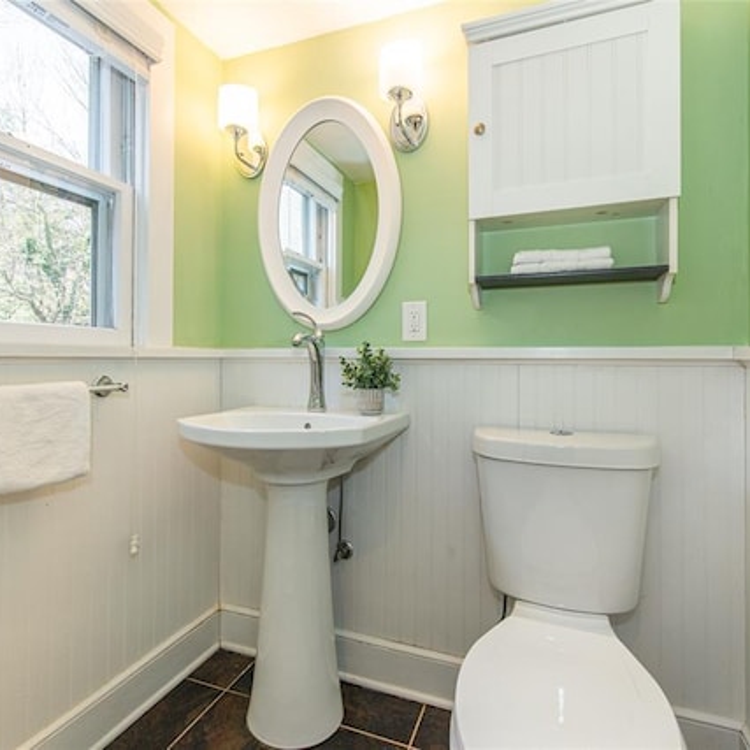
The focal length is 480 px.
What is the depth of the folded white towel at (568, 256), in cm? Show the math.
Edge pixels: (512, 258), (612, 252)
True size ≈ 25.5 cm
Size in pixels = √((612 − 512)² + (258 − 252)²) = 100 px
Distance from the camera = focal length × true size / size in pixels = 480 × 25.5 / 100 = 122.4 cm
